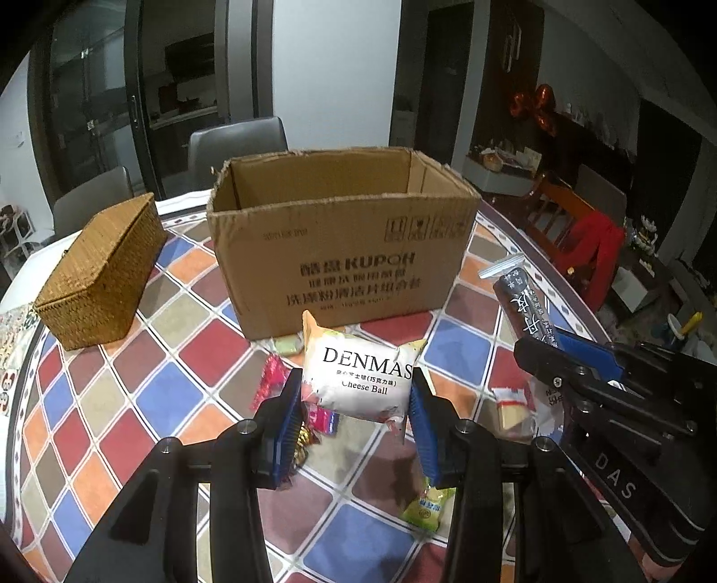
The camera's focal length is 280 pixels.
Where in the image can you see the white cheese ball packet? (Use 'null' if it's out of view.) 361,377
Which is the more faraway one, the surface at 298,224 or the surface at 124,256? the surface at 124,256
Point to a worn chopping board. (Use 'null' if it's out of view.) null
So how far away from us is the surface at 333,364 in this picture? Roughly is fine. Don't use digits. four inches
how far away is the small white-and-red packet located at 513,406 from the camera in this shot
Roughly is fine. Don't use digits. (Use 'null' if it's out of view.) nine inches
